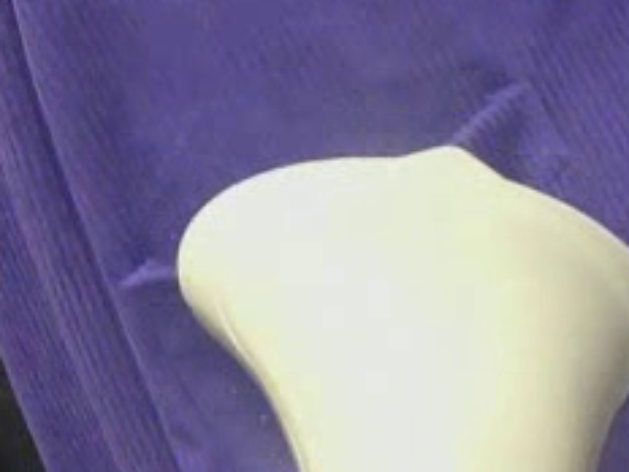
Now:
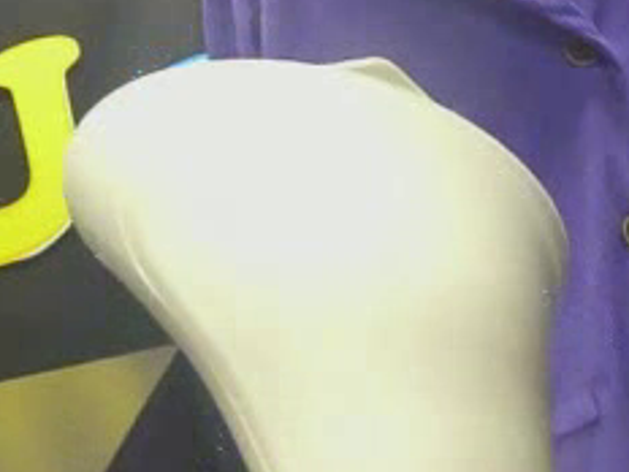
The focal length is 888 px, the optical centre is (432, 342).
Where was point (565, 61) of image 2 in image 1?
out of view
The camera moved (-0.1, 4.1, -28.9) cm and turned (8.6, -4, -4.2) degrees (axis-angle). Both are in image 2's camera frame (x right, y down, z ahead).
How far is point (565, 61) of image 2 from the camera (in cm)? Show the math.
Same point in image 1: out of view, so can't triangulate
Depth by eye ≈ 51.5 cm
